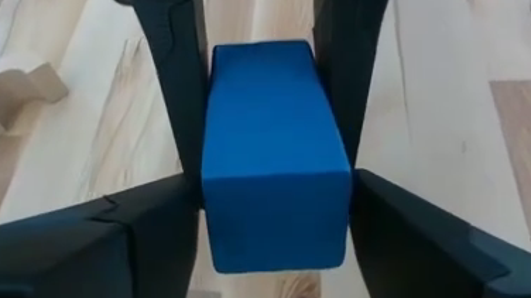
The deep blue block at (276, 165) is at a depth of 9.3 cm.
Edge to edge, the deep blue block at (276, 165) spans 2.9 cm.
